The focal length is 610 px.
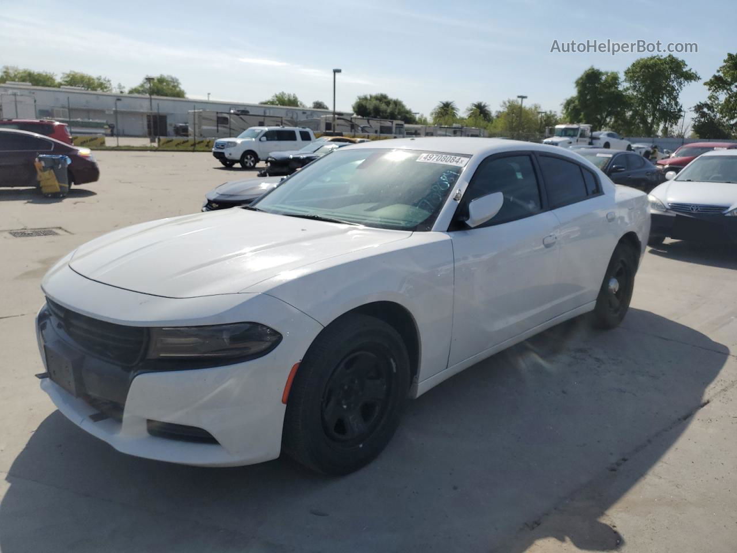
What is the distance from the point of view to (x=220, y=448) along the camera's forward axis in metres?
2.52

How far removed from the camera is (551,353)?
4805mm

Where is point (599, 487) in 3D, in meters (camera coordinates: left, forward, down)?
(-1.13, 3.00, 1.04)

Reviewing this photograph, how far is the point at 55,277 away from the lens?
3.10 m

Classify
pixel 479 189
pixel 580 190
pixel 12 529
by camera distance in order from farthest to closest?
pixel 580 190, pixel 479 189, pixel 12 529

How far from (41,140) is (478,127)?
6292 cm

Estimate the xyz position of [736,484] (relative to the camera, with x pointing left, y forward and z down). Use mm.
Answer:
(-1858, 3090, 1048)

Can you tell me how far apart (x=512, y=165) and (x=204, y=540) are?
2.95m

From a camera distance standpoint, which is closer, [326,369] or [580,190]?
[326,369]

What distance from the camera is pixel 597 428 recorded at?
363 centimetres

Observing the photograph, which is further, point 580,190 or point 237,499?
point 580,190

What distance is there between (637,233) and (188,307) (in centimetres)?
420

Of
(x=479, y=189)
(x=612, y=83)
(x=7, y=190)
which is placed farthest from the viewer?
(x=612, y=83)

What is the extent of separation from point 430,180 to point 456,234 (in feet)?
1.49

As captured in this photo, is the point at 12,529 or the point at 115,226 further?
the point at 115,226

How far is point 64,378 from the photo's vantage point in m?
2.81

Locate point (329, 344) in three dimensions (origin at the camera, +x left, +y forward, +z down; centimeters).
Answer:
(17, 268, 30)

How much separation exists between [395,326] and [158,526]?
144cm

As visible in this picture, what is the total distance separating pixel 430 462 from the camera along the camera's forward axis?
3.17 metres

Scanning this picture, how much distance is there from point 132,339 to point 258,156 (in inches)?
957

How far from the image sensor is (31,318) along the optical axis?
202 inches

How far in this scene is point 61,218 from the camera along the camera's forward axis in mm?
10617

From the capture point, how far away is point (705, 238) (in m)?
8.59
